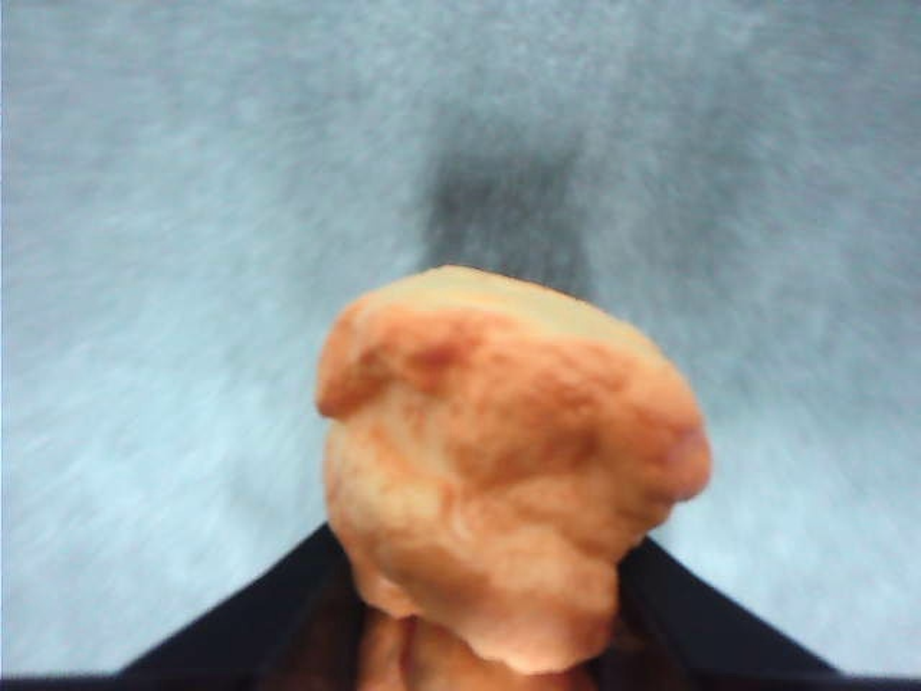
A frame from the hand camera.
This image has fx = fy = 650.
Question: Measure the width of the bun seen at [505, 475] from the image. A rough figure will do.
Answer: 0.05 m

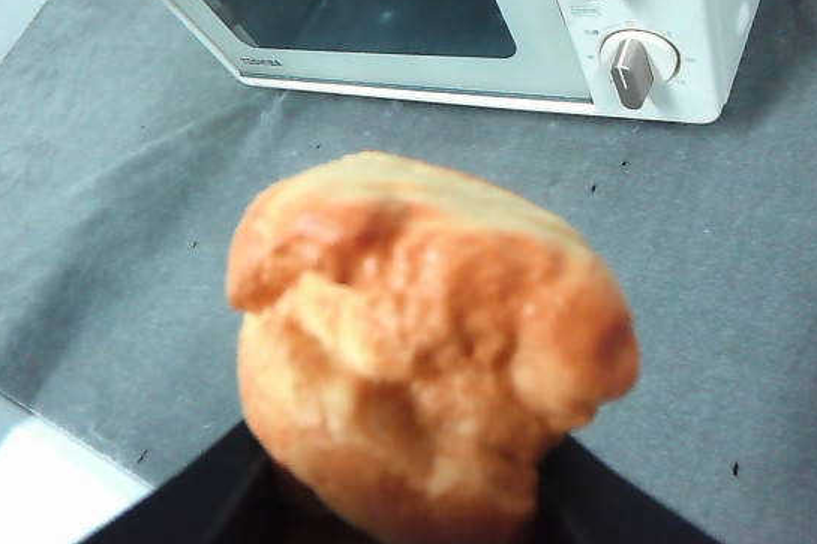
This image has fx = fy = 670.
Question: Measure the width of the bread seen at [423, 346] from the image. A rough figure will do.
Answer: 0.05 m

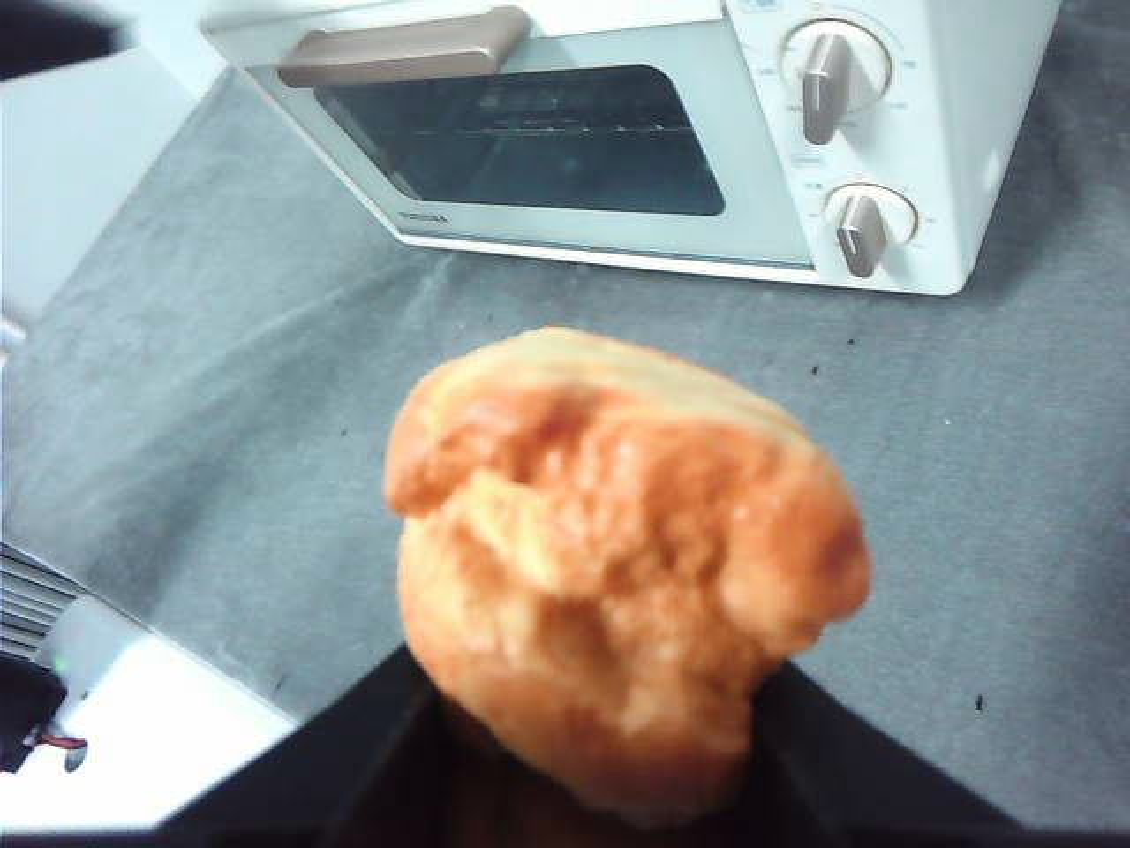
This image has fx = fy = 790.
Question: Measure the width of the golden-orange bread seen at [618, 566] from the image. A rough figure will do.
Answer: 0.05 m

